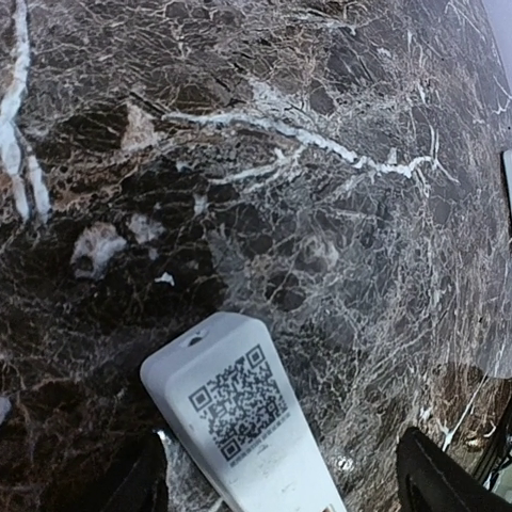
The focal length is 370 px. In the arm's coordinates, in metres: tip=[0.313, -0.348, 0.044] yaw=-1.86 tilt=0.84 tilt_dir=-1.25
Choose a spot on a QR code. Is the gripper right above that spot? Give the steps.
QR code: at (242, 408)
Spot straight below the gripper: (262, 441)
Offset right in the picture ≈ -0.007 m
Offset up in the picture ≈ 0.013 m
Picture right, in the arm's axes = (cos(yaw), sin(yaw)) = (cos(-1.86), sin(-1.86)) = (-0.285, -0.958)
Picture up, in the arm's axes = (-sin(yaw), cos(yaw)) = (0.958, -0.285)
Move = offset right × picture right + offset up × picture up = -0.007 × (-0.285, -0.958) + 0.013 × (0.958, -0.285) = (0.014, 0.003) m
Goal = tip + move = (0.313, -0.348) + (0.014, 0.003) = (0.327, -0.345) m
Length of the move = √(0.014² + 0.003²) = 0.014 m
Lined up (within 0.02 m)? 0.014 < 0.02, so yes
